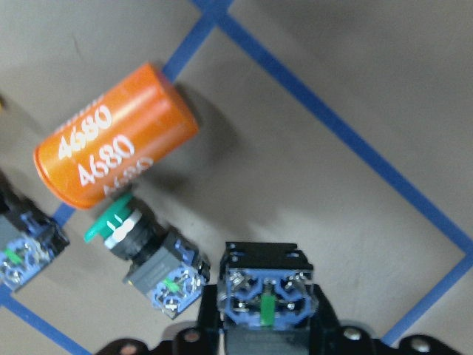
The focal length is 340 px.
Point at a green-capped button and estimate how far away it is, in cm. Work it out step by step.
Position in the image: (112, 218)
Endpoints: (103, 213), (118, 227)
Size in pixels = √((118 - 103)² + (227 - 213)²) = 21 px
Physical size ≈ 1.3 cm
Distance from the camera = focal length · physical size / size in pixels = 340 · 1.3 / 21 = 21.0 cm
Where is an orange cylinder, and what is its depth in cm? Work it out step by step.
Position in the image: (137, 122)
Endpoints: (88, 106), (138, 175)
Size in pixels = √((138 - 88)² + (175 - 106)²) = 85 px
Physical size ≈ 4.8 cm
Distance from the camera = focal length · physical size / size in pixels = 340 · 4.8 / 85 = 19.2 cm
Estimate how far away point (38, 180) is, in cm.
23.4
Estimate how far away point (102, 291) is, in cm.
25.2
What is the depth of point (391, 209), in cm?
23.8
